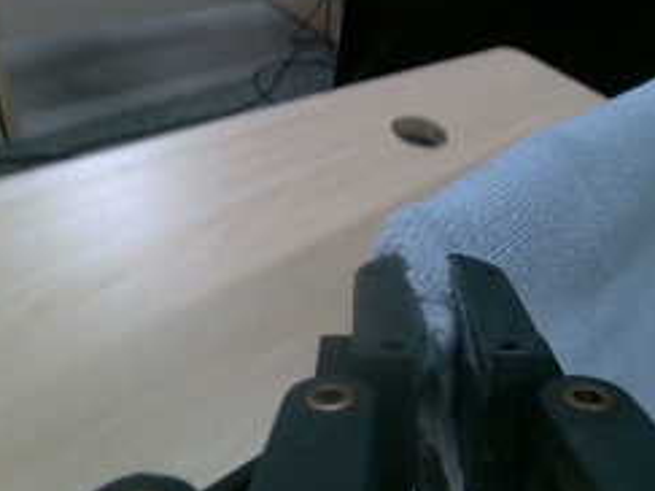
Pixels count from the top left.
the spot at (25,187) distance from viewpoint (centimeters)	37
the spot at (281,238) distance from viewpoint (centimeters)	37
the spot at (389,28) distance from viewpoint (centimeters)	143
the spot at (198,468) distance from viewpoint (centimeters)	26
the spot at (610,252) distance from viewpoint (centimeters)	19
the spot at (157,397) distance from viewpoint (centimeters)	28
